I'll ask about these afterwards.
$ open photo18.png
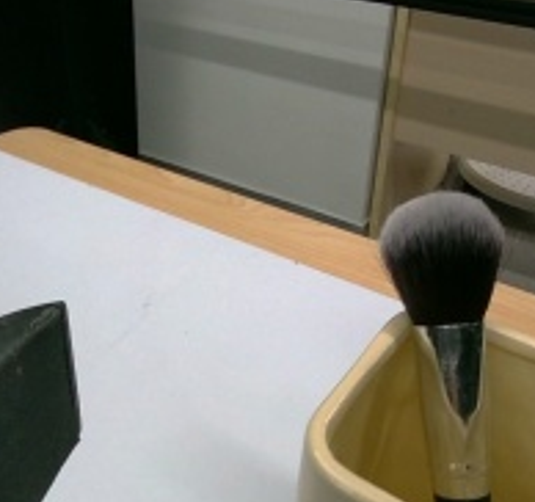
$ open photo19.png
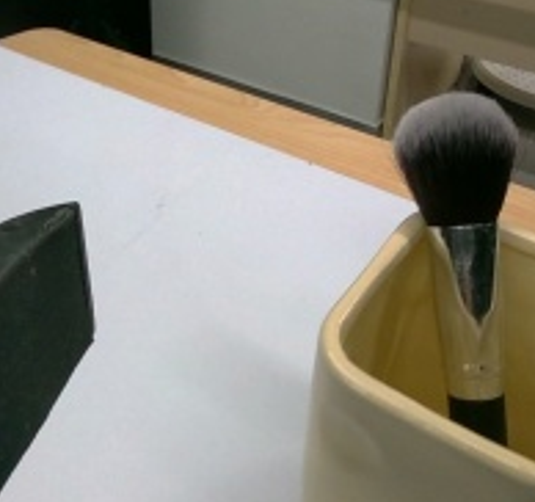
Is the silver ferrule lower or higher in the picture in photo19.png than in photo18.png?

higher

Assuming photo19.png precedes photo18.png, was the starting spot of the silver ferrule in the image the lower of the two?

no

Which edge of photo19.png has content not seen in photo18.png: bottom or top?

bottom

